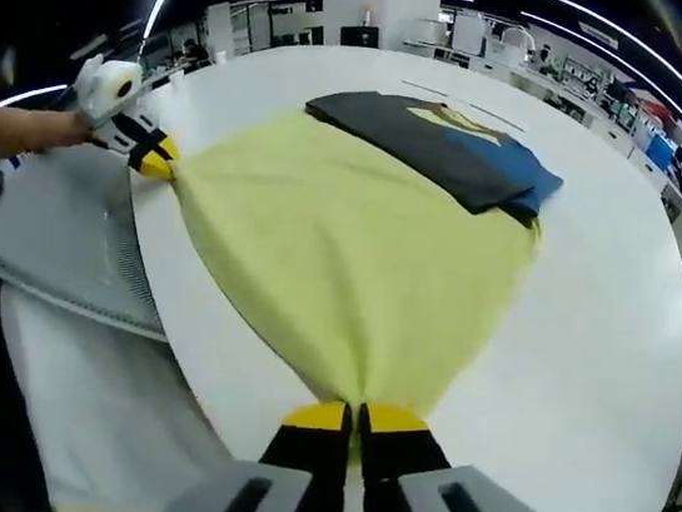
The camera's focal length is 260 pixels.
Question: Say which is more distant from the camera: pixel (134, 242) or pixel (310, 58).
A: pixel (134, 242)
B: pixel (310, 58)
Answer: B: pixel (310, 58)

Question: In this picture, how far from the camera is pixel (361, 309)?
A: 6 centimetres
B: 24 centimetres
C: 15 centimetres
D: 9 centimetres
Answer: C: 15 centimetres

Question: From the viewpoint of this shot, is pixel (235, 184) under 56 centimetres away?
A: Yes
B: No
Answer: A: Yes

